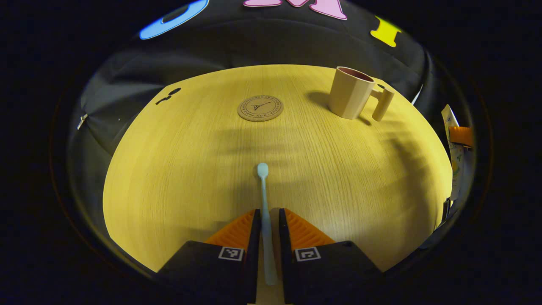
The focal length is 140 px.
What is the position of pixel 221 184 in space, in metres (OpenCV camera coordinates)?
(-0.069, 0.047, 0.179)

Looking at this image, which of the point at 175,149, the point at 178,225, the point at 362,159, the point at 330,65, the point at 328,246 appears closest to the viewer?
the point at 328,246

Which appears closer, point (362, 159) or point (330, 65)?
point (362, 159)

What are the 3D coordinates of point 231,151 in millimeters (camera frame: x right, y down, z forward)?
(-63, -9, 210)

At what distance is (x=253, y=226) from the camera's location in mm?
107

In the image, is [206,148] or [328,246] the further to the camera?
[206,148]

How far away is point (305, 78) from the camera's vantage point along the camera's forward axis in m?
0.351

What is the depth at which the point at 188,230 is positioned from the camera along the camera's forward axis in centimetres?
13.7

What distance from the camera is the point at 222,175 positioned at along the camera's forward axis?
187 millimetres

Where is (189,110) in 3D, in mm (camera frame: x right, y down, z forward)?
(-208, -130, 282)

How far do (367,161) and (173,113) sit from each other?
0.462 m

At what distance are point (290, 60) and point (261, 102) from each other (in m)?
0.325

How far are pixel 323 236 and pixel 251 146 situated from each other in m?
0.174

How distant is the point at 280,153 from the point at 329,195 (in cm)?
10.0

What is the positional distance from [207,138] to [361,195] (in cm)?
27.9

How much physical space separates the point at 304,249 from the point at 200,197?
6.25 inches

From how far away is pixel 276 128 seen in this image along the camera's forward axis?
233 mm

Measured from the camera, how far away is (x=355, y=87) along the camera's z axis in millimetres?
171

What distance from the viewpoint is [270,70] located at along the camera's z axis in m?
0.386

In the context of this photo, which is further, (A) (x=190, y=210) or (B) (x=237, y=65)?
(B) (x=237, y=65)

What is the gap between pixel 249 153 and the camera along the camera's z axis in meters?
0.206

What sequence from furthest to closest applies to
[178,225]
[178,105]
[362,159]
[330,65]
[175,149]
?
[330,65], [178,105], [175,149], [362,159], [178,225]

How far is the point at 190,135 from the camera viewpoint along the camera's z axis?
234 mm
